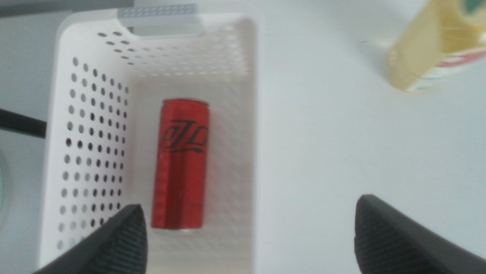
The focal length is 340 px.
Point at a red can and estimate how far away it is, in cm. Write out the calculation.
Pixel: (178, 206)
Edge pixels: (176, 229), (185, 99)
Apparent size = √((185 − 176)² + (229 − 99)²) = 130 px
Physical size ≈ 13.2 cm
Depth = focal length × physical size ÷ apparent size = 340 × 13.2 ÷ 130 = 34.5 cm
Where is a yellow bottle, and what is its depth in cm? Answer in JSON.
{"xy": [441, 45], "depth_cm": 29.0}
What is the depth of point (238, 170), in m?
0.392
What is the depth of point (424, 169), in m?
0.372
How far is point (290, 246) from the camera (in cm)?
37.6
